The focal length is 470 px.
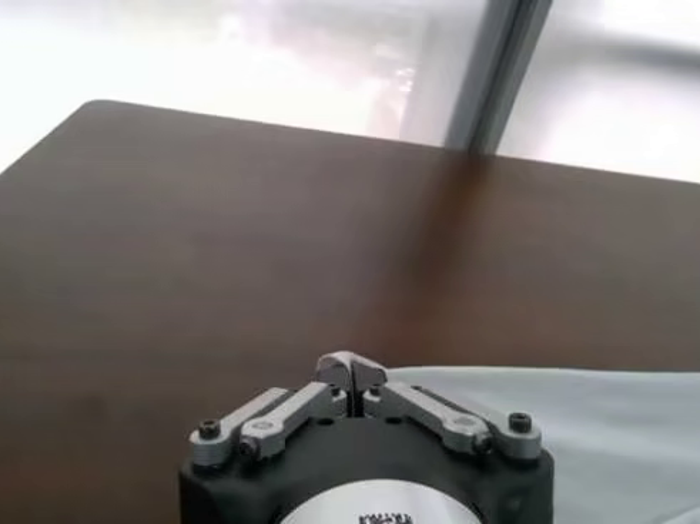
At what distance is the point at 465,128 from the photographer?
2.570ft

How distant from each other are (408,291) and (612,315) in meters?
0.162

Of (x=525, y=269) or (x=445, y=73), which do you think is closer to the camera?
(x=525, y=269)

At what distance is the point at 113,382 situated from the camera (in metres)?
0.232

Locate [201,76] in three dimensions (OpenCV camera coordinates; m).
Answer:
(-0.218, -0.272, 0.677)

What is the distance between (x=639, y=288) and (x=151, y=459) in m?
0.393

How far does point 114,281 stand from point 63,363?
69 mm

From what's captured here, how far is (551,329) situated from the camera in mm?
336

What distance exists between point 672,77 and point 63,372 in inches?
36.99

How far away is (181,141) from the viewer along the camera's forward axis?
46.9 cm

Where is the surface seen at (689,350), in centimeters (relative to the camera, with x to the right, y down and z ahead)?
(24.6, 6.5, 34.7)

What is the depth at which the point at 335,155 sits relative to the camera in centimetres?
50.7

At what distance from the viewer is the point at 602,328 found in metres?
0.349

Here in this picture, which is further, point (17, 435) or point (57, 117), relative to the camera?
point (57, 117)

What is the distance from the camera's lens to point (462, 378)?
28.6 cm

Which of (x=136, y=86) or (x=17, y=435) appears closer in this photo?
(x=17, y=435)

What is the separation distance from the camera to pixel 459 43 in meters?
0.711

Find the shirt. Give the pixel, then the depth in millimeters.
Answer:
[630, 419], 281 millimeters
